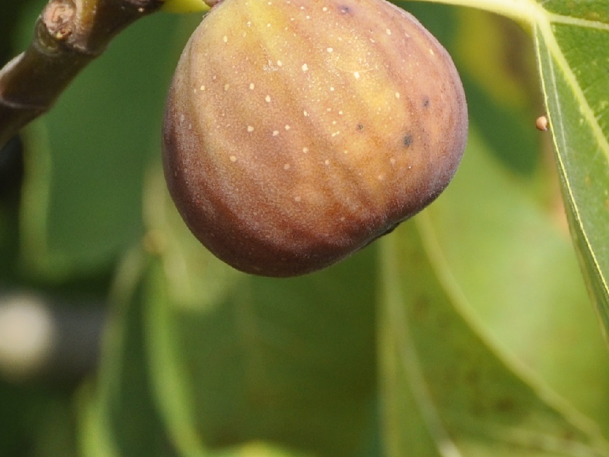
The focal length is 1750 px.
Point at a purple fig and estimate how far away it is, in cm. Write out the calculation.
Location: (308, 125)
Edges: (177, 204), (440, 46)
Size in pixels = sqrt((440 - 177)^2 + (204 - 46)^2) = 307 px
Physical size ≈ 4.3 cm
Distance = focal length * physical size / size in pixels = 1750 * 4.3 / 307 = 24.5 cm
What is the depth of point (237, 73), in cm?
24.8
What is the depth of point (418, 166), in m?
0.25
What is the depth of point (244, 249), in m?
0.25
